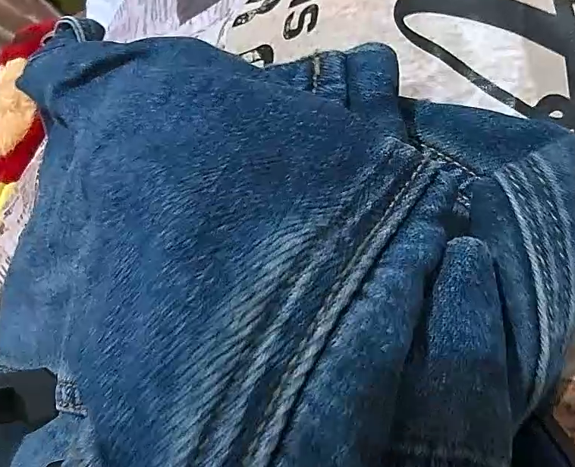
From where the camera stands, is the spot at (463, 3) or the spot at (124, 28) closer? The spot at (463, 3), it seems.
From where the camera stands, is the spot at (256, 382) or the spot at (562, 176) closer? The spot at (256, 382), it seems.
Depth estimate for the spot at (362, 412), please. Around 7.2 centimeters.
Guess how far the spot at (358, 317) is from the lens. Its depth is about 7.7 centimeters.
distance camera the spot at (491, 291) It's about 8.4 centimeters away.
